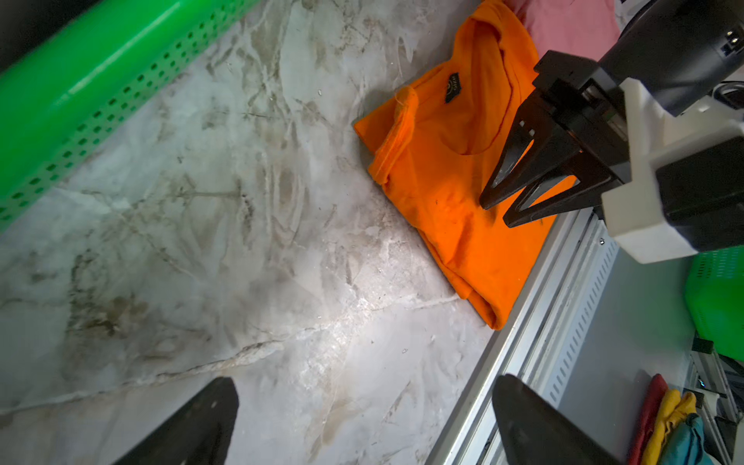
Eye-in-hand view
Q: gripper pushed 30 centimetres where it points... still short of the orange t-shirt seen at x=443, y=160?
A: nope
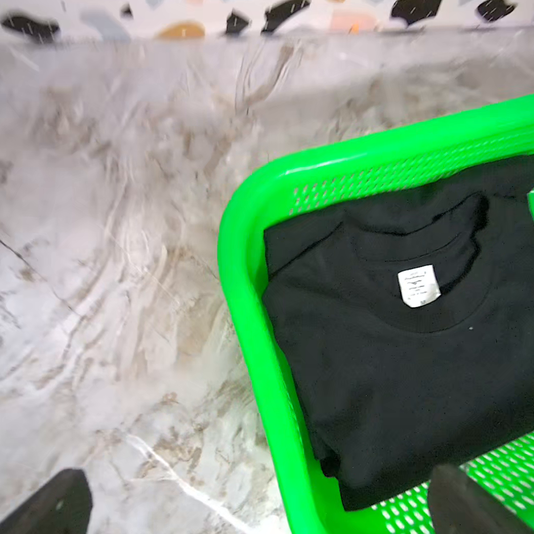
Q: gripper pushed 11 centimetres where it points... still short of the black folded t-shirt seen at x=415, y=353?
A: yep
